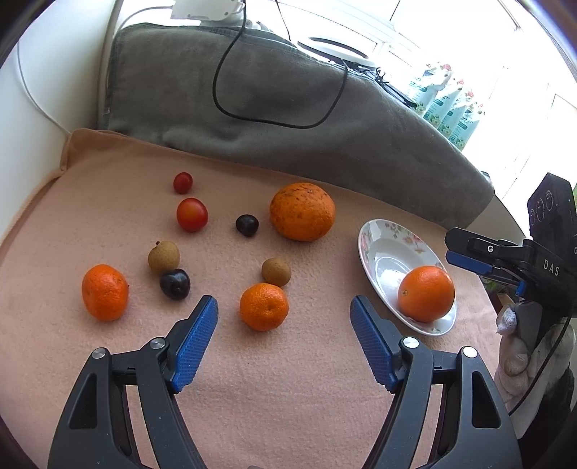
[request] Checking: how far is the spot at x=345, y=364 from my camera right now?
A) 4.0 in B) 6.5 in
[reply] B
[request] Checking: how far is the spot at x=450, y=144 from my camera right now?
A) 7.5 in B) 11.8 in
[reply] B
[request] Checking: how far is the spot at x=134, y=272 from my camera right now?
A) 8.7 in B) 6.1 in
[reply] B
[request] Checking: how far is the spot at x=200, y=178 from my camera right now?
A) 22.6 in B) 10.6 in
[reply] B
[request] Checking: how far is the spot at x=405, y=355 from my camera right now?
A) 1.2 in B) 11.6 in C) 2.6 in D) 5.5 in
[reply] C
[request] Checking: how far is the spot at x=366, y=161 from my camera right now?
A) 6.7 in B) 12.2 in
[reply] B
